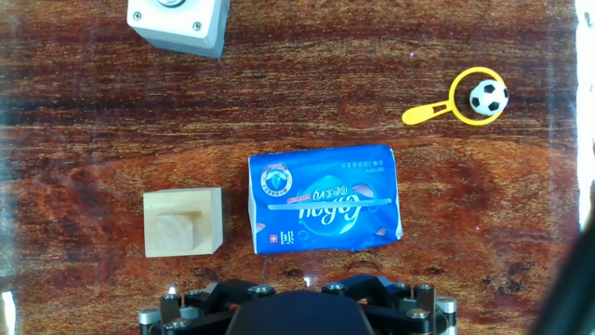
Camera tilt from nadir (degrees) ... 0°
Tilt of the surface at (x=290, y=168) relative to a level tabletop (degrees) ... 14°
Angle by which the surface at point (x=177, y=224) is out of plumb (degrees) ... 78°
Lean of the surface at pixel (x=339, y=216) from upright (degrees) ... 81°
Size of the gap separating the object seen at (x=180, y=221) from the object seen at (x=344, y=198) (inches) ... 1.3 inches
